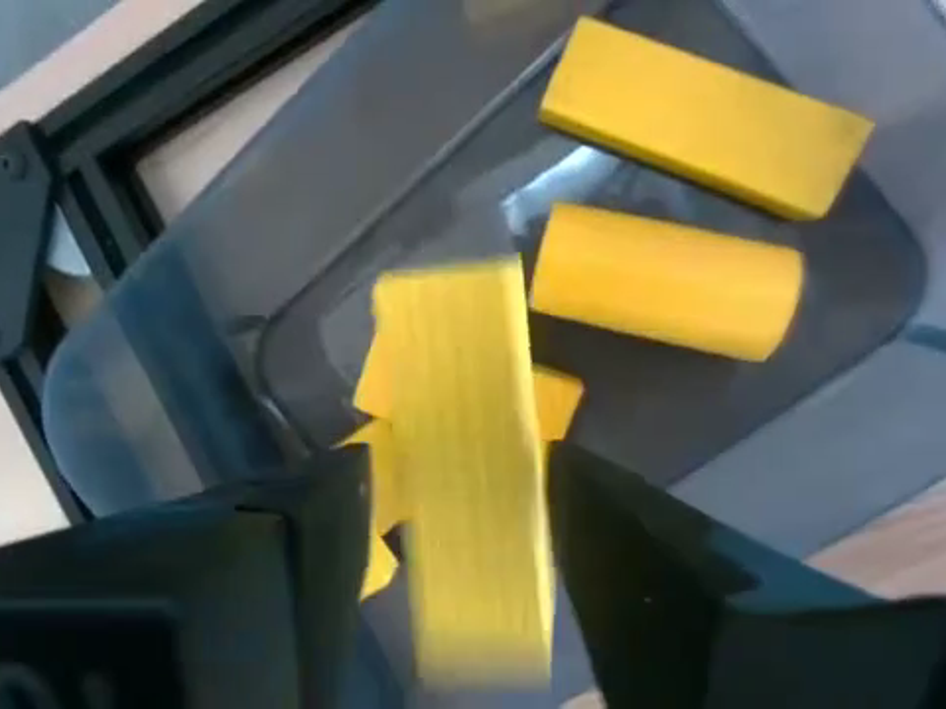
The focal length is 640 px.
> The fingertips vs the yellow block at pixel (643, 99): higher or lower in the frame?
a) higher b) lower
b)
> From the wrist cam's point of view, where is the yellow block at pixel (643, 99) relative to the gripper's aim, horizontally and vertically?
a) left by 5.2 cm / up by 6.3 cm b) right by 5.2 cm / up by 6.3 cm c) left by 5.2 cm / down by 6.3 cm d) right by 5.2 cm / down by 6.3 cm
b)
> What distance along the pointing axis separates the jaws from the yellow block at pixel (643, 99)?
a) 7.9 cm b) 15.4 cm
a)
